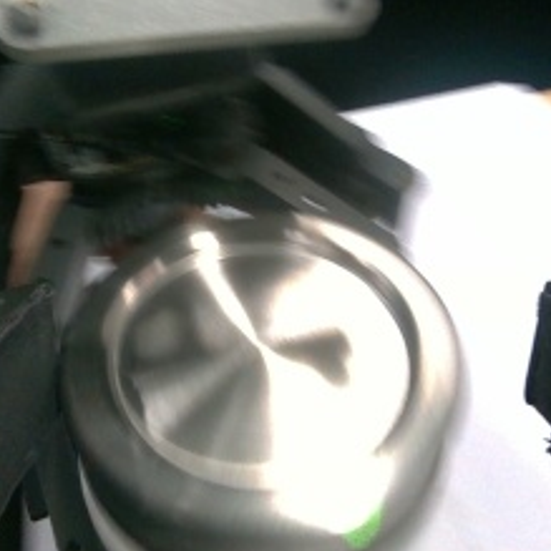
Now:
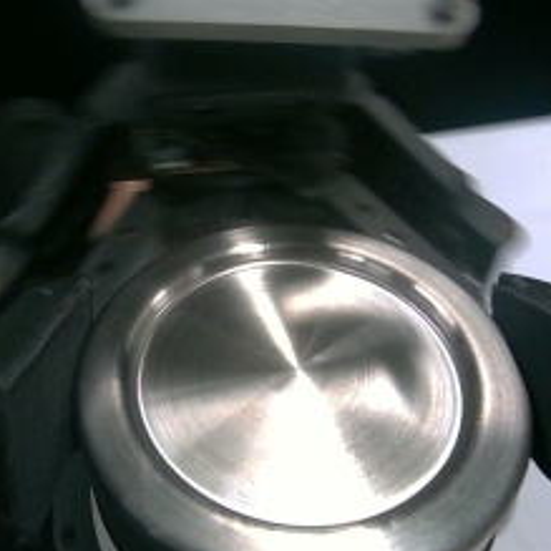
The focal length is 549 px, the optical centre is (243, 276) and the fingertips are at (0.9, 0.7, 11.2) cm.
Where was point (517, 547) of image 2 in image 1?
[445, 506]
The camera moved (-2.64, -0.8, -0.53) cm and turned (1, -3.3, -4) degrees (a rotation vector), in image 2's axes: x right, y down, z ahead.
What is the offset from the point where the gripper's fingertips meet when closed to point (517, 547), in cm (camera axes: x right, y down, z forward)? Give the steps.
Match in image 1: (445, 506)
Lens distortion: small
With the camera's turn undone = (445, 506) rotated by (-1, 3.3, 4) degrees = (466, 538)
Shift in x = 466 - 517 = -51 px
Pixels from centre = 466 - 243 = 223 px
Depth = (focal length * move right - pixels from centre * move ahead) / shift = (549 * (-2.64) - 223 * (-0.53)) / (-51) = (-1449.36 - (-118.19)) / (-51) = -1331.17 / (-51) = 26.1 cm
Right of the camera: about 13.2 cm
Down from the camera: about 13.0 cm
From the fingertips = (right, down, depth) - fingertips = (13.2, 13.0, 26.1) - (0.9, 0.7, 11.2) = (12.3, 12.3, 14.9) cm
Between the fingers? no
